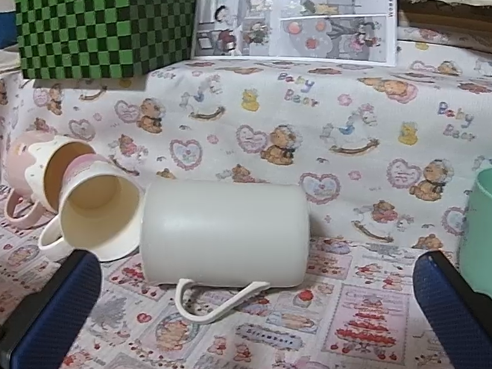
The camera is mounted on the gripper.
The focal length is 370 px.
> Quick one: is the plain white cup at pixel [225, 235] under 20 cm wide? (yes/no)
yes
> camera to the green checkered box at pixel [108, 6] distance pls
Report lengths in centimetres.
30.0 cm
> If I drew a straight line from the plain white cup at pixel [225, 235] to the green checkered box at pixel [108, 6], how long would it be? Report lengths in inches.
8.9 in
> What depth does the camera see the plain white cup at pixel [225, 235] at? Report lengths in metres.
0.232 m
